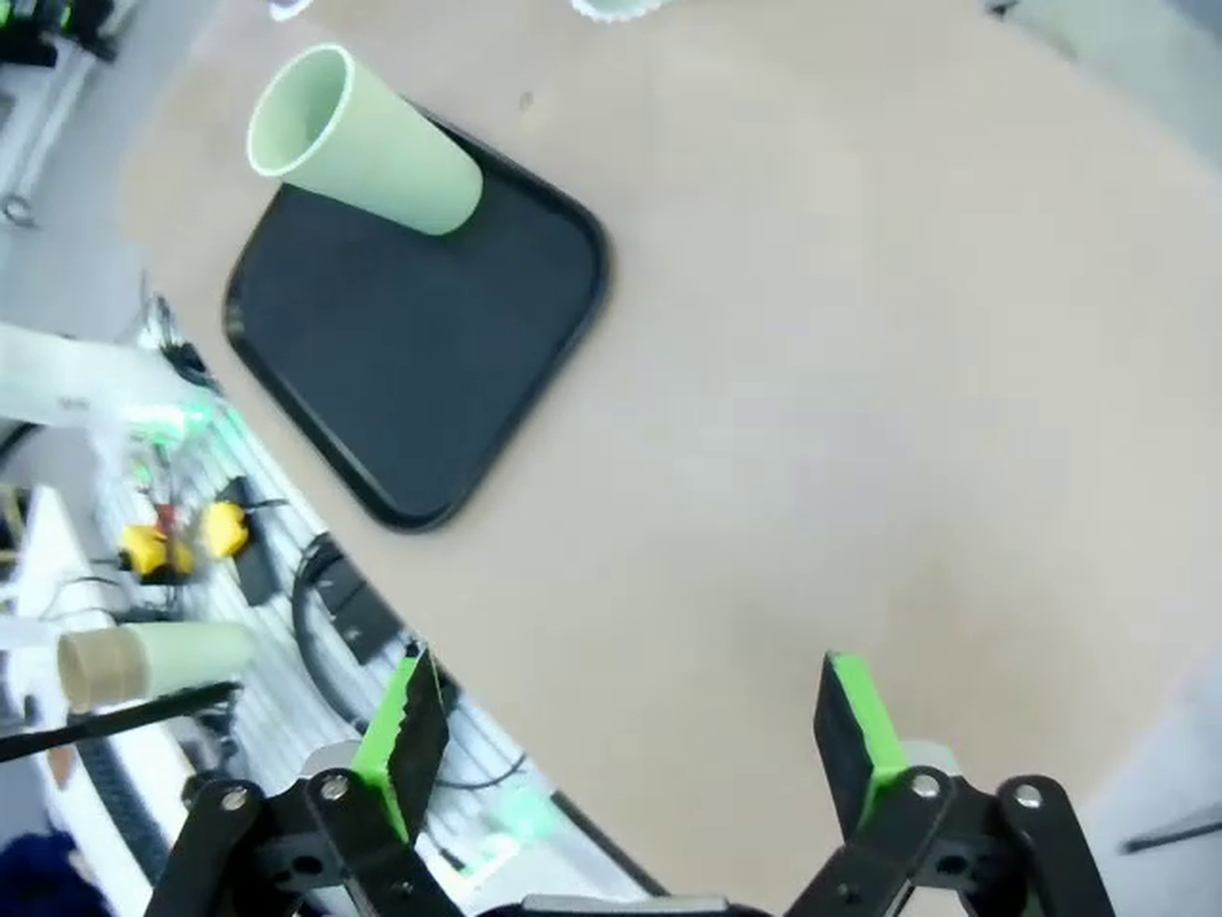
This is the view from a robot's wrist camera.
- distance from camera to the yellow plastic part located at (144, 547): 751mm
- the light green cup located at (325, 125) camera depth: 384mm
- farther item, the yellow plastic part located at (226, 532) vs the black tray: the yellow plastic part
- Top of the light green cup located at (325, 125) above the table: 161mm
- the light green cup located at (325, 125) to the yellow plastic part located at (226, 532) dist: 525mm
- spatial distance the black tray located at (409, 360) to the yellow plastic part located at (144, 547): 561mm
